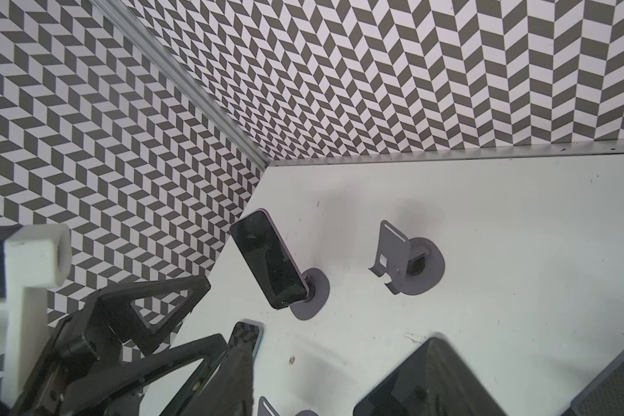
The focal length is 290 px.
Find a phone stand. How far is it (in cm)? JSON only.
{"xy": [417, 275], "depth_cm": 43.1}
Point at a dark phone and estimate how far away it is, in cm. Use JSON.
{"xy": [391, 414], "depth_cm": 35.5}
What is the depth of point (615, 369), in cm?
20.3
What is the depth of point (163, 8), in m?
0.550
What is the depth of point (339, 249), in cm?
52.5
